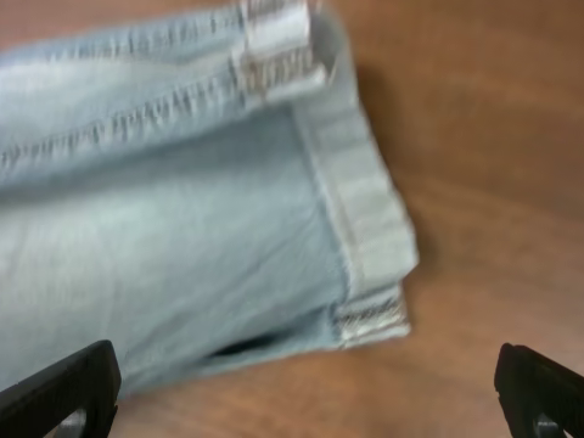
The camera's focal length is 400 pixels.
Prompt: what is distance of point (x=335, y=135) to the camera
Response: roughly 21.0 cm

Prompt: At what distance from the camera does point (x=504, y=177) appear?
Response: roughly 20.1 cm

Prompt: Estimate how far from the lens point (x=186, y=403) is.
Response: roughly 20.6 cm

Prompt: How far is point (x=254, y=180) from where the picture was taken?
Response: roughly 21.4 cm

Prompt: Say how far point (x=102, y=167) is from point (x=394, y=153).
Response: roughly 16.0 cm

